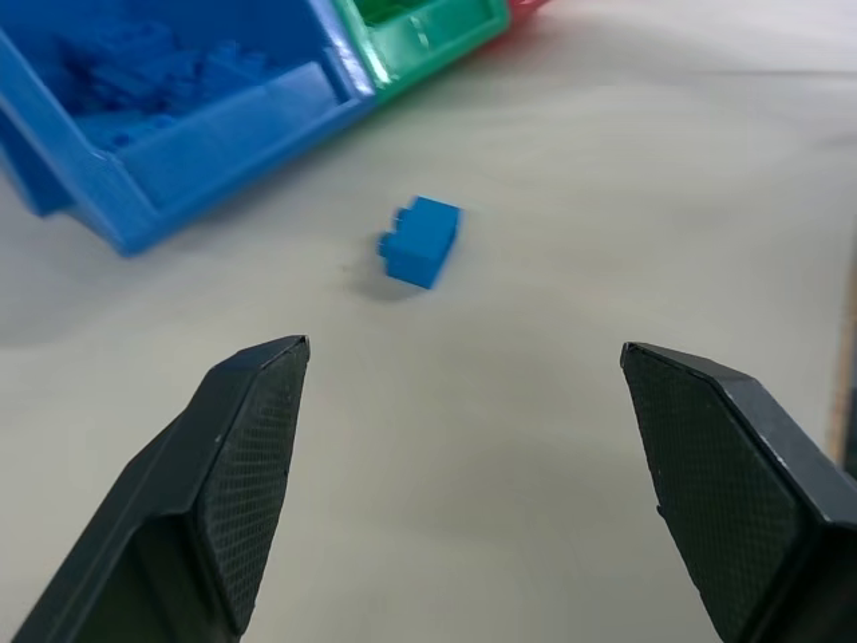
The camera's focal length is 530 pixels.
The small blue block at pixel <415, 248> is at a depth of 18.2 centimeters.
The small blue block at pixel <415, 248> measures 2.2 centimeters across.
